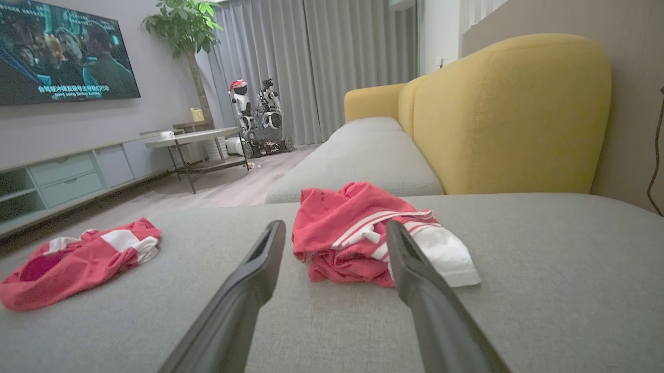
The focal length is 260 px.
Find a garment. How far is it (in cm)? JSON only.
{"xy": [340, 227], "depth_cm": 30.8}
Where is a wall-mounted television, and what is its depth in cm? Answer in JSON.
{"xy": [65, 65], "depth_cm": 190.3}
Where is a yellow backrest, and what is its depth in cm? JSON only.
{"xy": [510, 113], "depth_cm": 55.8}
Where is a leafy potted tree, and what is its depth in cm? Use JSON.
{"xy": [183, 24], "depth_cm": 281.0}
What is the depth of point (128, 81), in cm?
244.6
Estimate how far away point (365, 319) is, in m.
0.261
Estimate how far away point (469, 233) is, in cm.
36.9
